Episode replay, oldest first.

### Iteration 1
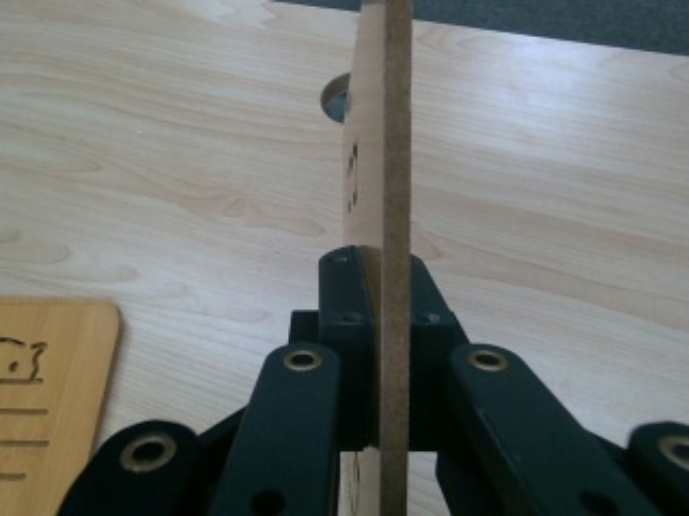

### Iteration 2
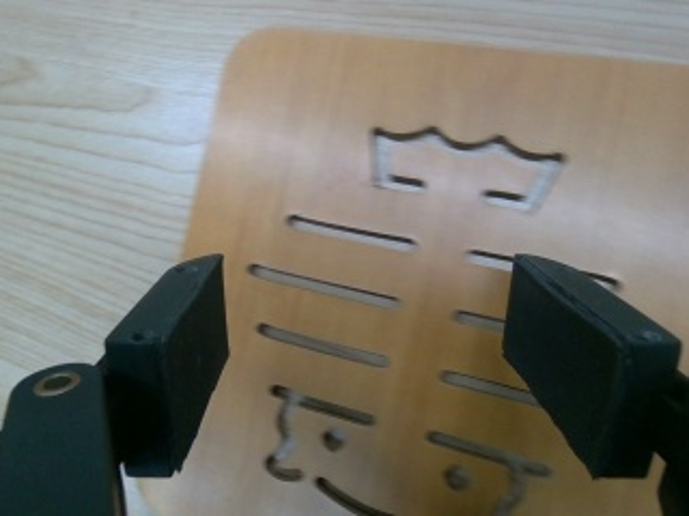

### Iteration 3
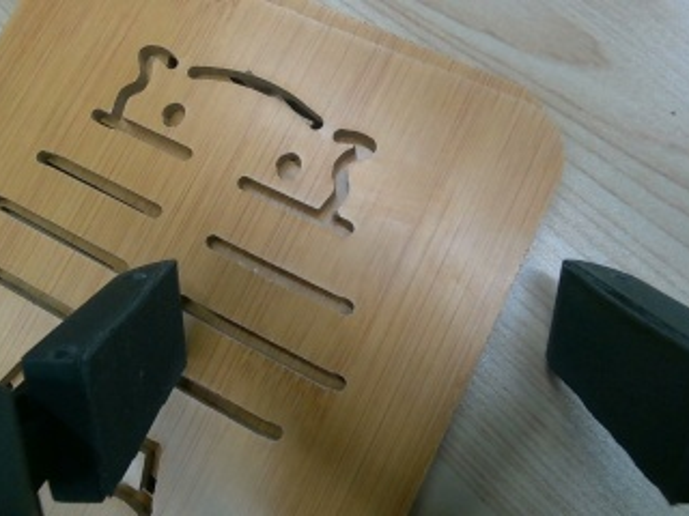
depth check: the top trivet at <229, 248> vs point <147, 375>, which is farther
The top trivet at <229, 248>
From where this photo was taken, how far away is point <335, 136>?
4.2 in
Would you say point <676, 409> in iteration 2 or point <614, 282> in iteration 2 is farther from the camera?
Point <614, 282> in iteration 2
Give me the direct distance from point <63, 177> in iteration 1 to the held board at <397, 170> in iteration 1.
12.2 in
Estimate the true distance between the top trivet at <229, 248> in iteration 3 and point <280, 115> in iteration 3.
1.3 in
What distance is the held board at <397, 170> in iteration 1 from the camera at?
2.8 in
